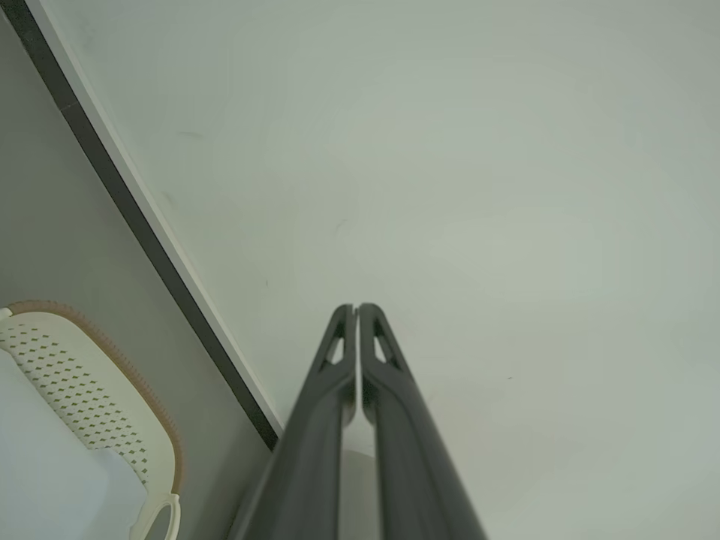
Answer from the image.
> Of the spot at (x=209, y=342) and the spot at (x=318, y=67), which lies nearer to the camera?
The spot at (x=318, y=67).
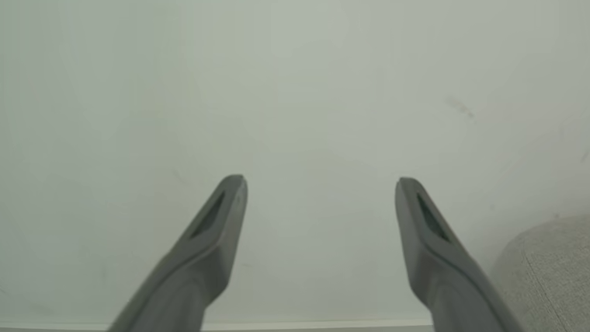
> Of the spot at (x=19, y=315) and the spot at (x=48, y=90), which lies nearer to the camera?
The spot at (x=48, y=90).
